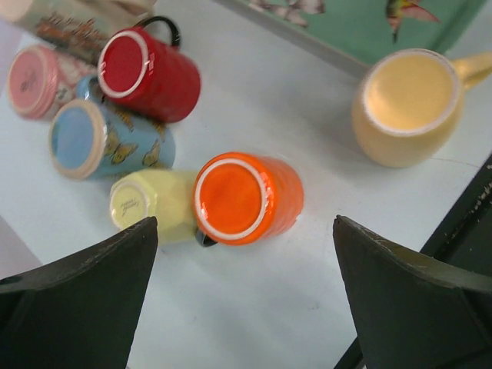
Would the camera flash's light be stronger by the time it reached the red mug located at 150,72 than at the yellow mug located at 407,104?
(1) no (2) yes
=> (1) no
Measuring in pixels up from the bottom edge of the photo, is the orange mug located at 246,196 at a greater height than the yellow mug located at 407,104?
(1) no (2) yes
=> (1) no
To swap the places of the yellow mug located at 407,104 and the red mug located at 150,72, which way in the image must the yellow mug located at 407,104 move, right or left?
(1) right (2) left
=> (2) left
Is the x-value of the orange mug located at 246,196 larger than that of the yellow mug located at 407,104 in the image?
(1) yes (2) no
=> (2) no
Which statement about distance from the camera is true: the red mug located at 150,72 is nearer or the yellow mug located at 407,104 is nearer?
(1) the red mug is nearer (2) the yellow mug is nearer
=> (2) the yellow mug is nearer
Passing an item from the spot of the red mug located at 150,72 to the spot of the orange mug located at 246,196, which image direction does it move: left or right?
(1) right (2) left
=> (1) right
